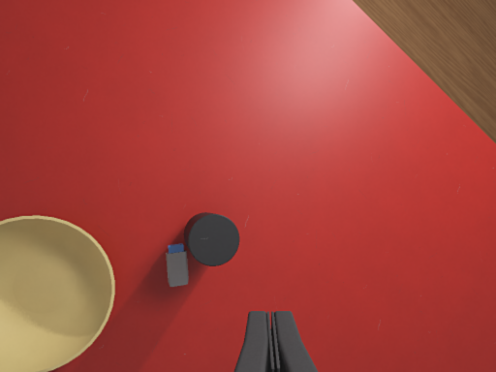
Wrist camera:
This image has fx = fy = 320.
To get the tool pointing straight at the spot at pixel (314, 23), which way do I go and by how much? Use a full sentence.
Relative to where the gripper currently aims, the spot at pixel (314, 23) lies 8.5 cm to the right and 19.4 cm up.
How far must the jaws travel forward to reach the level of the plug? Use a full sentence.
Moving straight along its axis, the tool tip reaches the level of the plug after 20.8 cm.
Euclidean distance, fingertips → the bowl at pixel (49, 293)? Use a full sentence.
The gap between the jaw tips and the bowl is about 31.1 cm.
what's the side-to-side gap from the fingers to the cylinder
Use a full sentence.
The side-to-side move that centers the gripper on the cylinder is 4.9 cm to the left.
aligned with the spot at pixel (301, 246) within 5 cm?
No
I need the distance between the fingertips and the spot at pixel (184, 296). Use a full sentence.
The distance separating the spot at pixel (184, 296) from the fingertips is 26.6 cm.
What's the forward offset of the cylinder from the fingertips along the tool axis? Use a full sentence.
Measured along the approach axis, the fingertips are short of the cylinder by 17.3 cm.
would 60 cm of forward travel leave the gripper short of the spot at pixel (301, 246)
No
